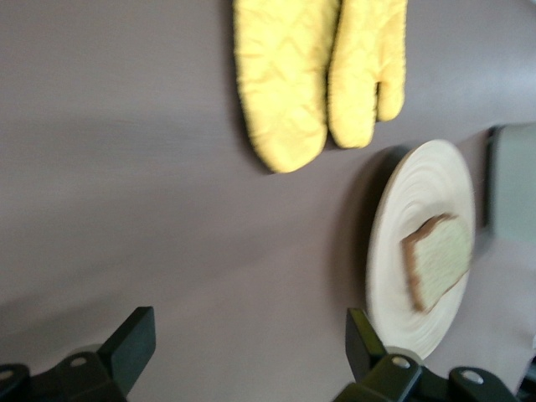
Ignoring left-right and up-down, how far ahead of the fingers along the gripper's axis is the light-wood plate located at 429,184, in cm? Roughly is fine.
Around 30 cm to go.
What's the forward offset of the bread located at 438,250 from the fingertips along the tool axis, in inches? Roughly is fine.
Around 12 in to go.
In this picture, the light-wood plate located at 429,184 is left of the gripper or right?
Pretty sure it's right.
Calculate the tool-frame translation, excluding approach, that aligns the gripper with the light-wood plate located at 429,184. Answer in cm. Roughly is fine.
Move the gripper 24 cm right and 6 cm up.
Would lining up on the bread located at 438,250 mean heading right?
Yes.
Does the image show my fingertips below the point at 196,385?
No.
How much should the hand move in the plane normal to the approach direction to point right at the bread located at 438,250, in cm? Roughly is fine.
Aligning the claw with the bread located at 438,250 in the tool frame takes 25 cm right and 3 cm down.
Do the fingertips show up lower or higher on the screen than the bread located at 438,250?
In the picture, the fingertips appear lower than the bread located at 438,250.
